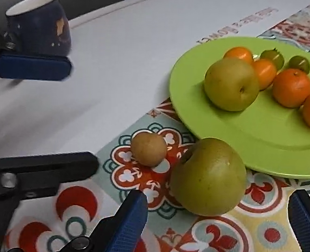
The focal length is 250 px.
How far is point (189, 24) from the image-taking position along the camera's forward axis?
0.389 meters

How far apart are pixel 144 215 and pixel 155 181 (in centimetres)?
6.9

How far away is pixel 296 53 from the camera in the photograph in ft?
0.921

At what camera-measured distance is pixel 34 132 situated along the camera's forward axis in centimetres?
23.4

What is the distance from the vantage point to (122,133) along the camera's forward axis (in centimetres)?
22.4

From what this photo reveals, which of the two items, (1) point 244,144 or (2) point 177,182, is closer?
(2) point 177,182

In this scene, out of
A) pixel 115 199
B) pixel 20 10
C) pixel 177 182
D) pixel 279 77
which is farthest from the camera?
pixel 20 10

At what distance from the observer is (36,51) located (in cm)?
28.7

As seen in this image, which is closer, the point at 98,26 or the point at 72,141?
the point at 72,141

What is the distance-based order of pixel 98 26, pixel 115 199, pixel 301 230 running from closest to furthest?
pixel 301 230 < pixel 115 199 < pixel 98 26

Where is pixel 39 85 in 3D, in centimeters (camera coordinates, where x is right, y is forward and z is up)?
(-15.0, 29.0, 4.9)

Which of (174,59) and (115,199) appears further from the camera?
(174,59)

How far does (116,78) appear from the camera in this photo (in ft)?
0.938

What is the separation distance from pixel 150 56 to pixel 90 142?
151mm

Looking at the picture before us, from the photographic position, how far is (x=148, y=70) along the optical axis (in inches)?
11.46

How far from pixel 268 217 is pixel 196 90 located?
0.135m

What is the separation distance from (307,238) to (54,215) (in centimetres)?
16.6

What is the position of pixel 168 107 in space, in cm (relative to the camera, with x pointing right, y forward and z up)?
(1.2, 24.5, 1.8)

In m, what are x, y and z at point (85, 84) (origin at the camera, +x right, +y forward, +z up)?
(-0.082, 0.281, 0.046)

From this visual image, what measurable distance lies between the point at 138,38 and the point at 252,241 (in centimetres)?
31.0

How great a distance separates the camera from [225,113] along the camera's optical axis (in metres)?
0.223

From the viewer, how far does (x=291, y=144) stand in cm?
19.2

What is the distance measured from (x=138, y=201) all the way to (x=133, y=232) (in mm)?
15
